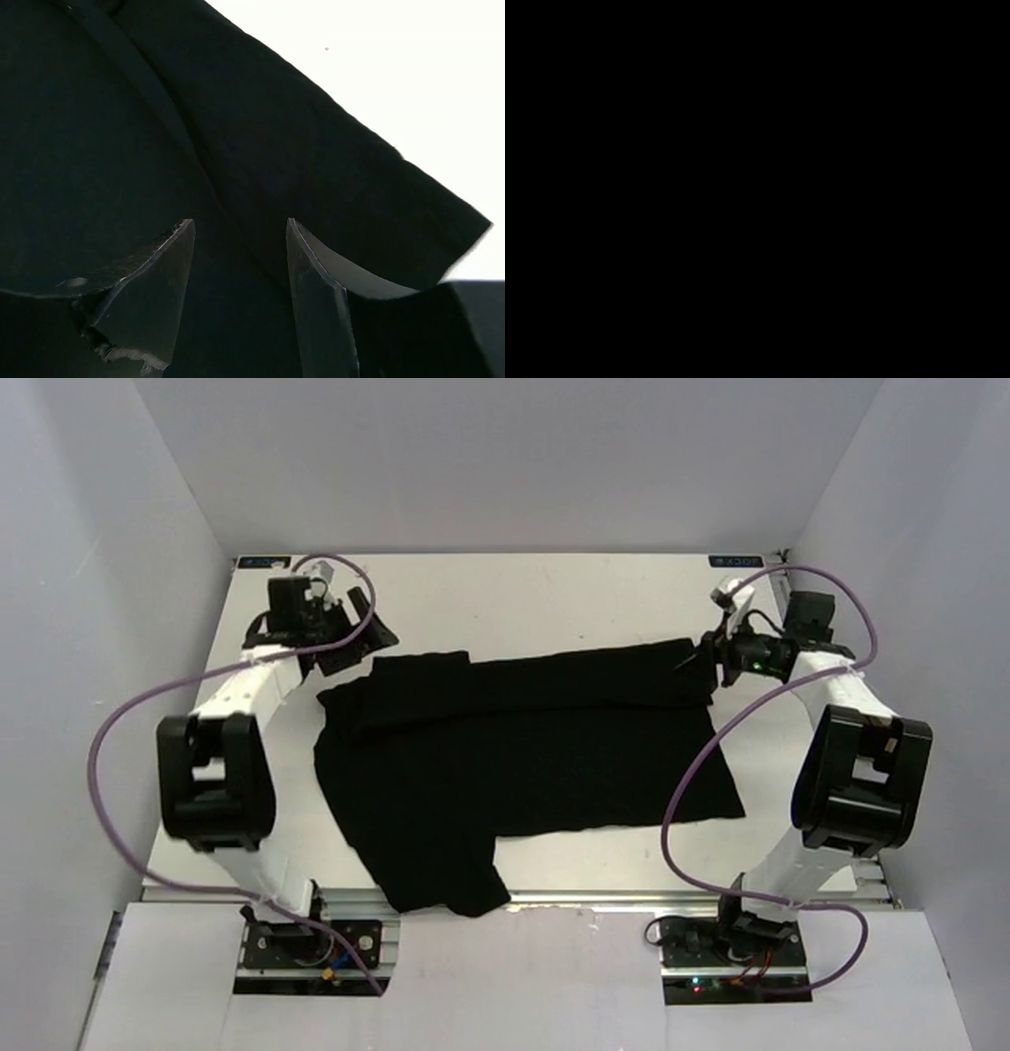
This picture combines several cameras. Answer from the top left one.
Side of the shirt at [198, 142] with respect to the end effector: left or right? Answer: Left.
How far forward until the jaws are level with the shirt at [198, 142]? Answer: Approx. 13.2 cm.
